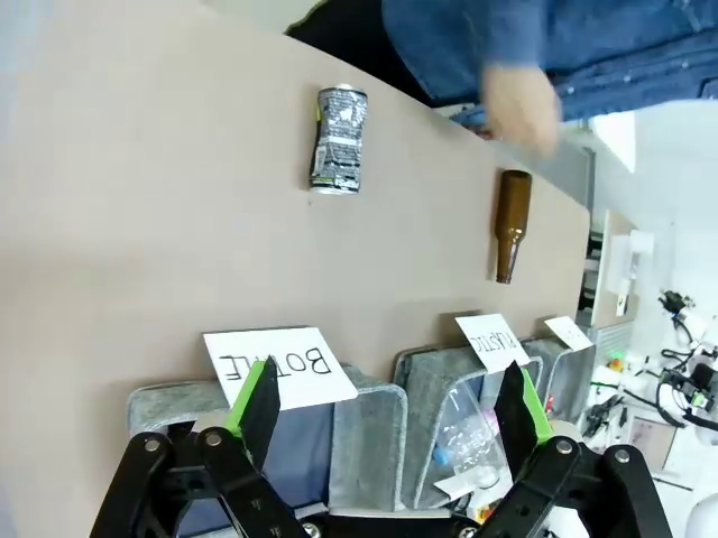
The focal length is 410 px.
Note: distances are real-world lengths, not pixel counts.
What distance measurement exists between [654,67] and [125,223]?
0.608 metres

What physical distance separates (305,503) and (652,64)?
0.720 metres

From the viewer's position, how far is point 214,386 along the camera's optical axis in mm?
367

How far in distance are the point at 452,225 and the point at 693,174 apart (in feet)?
10.607

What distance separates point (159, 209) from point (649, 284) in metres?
3.502

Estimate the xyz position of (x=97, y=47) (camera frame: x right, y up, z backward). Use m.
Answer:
(-0.229, 0.199, -0.263)

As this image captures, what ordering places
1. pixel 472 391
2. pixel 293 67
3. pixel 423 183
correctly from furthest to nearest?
pixel 472 391, pixel 423 183, pixel 293 67

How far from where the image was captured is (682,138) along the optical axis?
246.2cm

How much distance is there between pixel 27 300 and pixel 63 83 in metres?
0.187

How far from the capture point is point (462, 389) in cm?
65.5

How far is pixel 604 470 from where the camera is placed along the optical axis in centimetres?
8.4

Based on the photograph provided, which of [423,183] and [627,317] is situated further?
[627,317]

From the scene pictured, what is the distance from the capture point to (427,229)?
0.560 m

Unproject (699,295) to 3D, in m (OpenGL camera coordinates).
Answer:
(2.677, -0.158, -2.397)

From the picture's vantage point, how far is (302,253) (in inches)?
17.20

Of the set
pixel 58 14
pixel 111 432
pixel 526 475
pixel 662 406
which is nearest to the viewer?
pixel 526 475

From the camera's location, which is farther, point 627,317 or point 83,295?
point 627,317

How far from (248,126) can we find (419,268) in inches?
11.81

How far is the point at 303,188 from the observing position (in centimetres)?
42.5

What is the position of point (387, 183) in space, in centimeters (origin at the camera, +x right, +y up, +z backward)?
(3.6, 11.5, -49.9)

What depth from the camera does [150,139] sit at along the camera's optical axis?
31.5 cm

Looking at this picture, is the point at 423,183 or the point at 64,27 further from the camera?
the point at 423,183

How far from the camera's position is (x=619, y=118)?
3.856 ft
